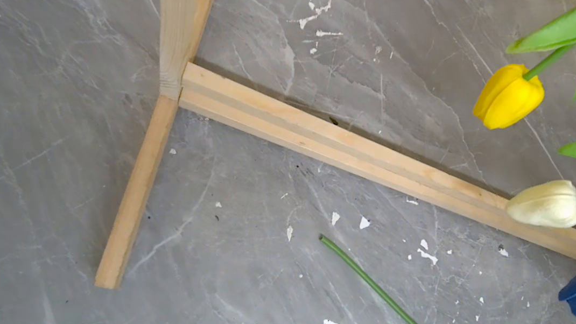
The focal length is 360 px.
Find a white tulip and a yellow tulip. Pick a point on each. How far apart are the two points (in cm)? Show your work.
White tulip: at (548, 204), depth ≈ 28.1 cm
Yellow tulip: at (522, 94), depth ≈ 27.1 cm
Offset across the image ≈ 8.2 cm
Depth offset = 28.1 - 27.1 = 1.0 cm
Straight-line distance = √(offset across the image² + depth offset²) = √(8.2² + 1.0²) = 8.3 cm
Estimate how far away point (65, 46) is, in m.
0.254
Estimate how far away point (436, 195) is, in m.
0.326
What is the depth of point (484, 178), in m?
0.390
